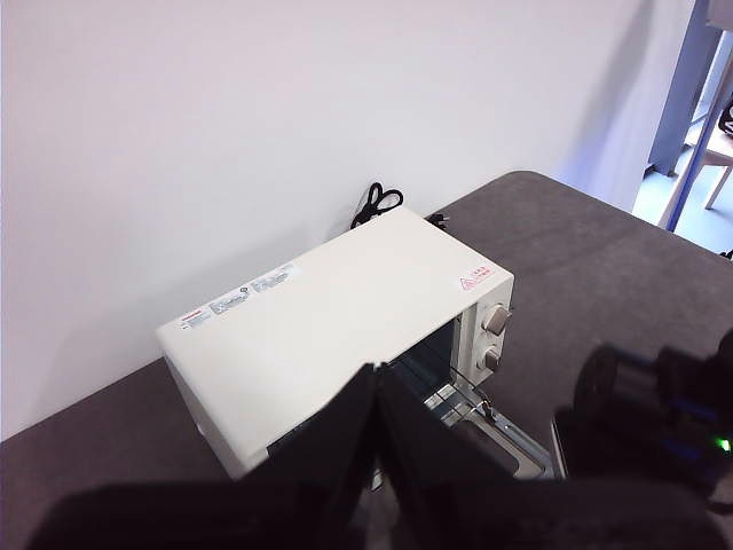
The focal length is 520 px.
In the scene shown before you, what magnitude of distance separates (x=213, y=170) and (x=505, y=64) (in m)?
0.61

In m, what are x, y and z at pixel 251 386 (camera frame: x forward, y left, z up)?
(0.511, 0.122, -0.109)

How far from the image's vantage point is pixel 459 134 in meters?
1.02

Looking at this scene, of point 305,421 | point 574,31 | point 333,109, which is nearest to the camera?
point 305,421

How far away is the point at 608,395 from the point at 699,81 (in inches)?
99.69

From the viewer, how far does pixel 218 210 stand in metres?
0.76

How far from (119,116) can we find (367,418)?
62.8 centimetres

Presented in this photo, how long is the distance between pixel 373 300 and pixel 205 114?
33.4 centimetres

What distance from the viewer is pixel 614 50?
1.23 metres

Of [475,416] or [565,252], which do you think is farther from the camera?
[565,252]

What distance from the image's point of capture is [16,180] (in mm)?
577

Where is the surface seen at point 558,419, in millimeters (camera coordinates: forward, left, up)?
(396, -139, -109)

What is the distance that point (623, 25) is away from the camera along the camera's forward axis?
119.7 centimetres

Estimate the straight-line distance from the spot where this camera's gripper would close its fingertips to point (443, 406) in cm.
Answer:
57.0

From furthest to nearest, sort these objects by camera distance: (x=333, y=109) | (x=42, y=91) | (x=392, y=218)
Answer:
(x=333, y=109), (x=392, y=218), (x=42, y=91)

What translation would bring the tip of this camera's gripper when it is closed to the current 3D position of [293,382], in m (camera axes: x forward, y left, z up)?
(0.390, 0.081, -0.076)

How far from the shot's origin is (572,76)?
45.91 inches

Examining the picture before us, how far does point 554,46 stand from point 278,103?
646 millimetres

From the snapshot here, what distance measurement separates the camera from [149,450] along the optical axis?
2.305 ft

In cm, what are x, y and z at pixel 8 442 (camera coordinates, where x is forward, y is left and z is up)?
(72.4, 51.1, -23.3)

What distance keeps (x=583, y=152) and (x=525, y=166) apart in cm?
25.5

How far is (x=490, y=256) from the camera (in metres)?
0.97

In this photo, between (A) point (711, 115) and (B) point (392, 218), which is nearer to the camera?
(B) point (392, 218)

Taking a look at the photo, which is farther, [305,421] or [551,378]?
[551,378]

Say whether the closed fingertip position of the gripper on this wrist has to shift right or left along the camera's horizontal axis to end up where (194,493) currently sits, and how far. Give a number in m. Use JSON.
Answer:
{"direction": "left", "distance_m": 0.020}

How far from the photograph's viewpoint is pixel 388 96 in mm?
858

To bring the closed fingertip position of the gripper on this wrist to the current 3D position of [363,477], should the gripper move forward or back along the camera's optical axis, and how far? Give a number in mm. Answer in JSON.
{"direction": "back", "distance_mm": 19}
